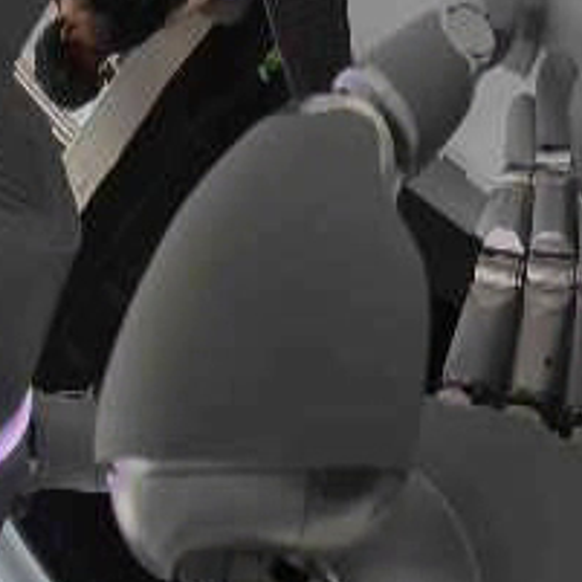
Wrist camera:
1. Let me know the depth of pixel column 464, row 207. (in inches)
8.6 in
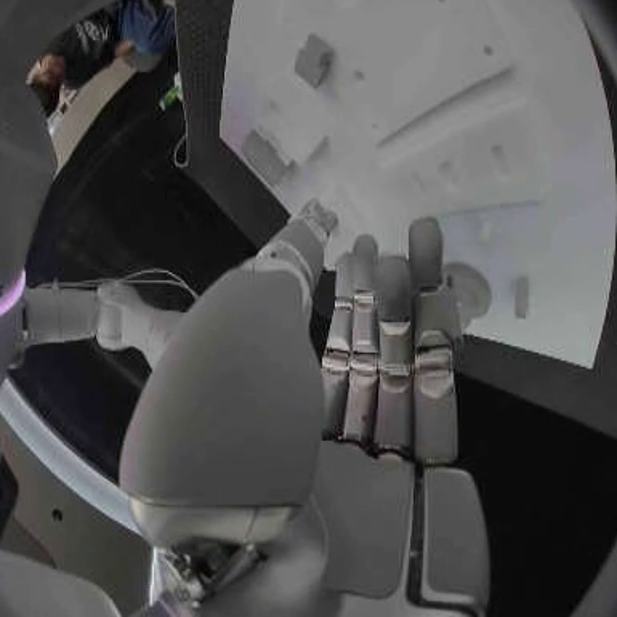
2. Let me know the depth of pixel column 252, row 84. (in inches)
6.5 in
